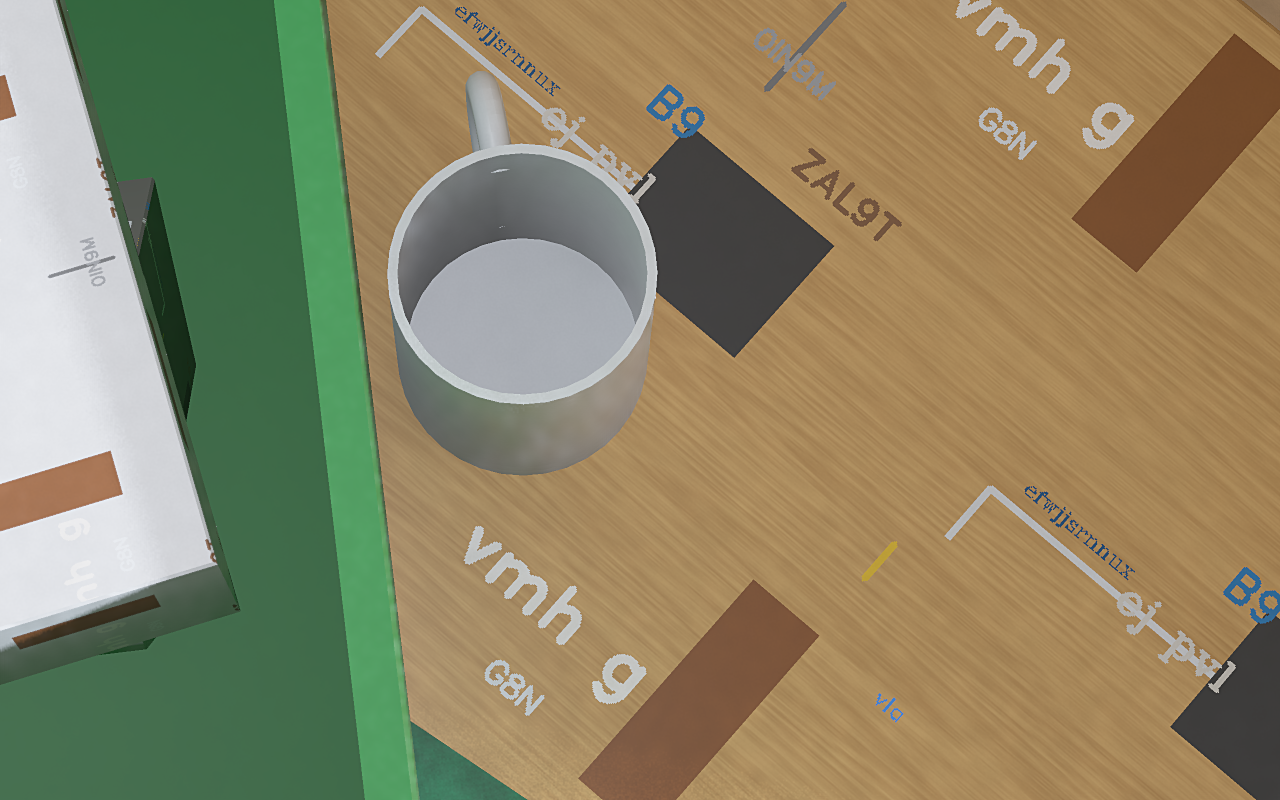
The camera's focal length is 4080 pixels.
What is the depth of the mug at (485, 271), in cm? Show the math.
True size ≈ 8.5 cm
Endpoints: (396, 228), (648, 350)
Size in pixels = √((648 - 396)² + (350 - 228)²) = 280 px
Depth = focal length × true size / size in pixels = 4080 × 8.5 / 280 = 123.9 cm
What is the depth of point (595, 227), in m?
1.285
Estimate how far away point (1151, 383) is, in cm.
132.5
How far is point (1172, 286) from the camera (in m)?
1.333
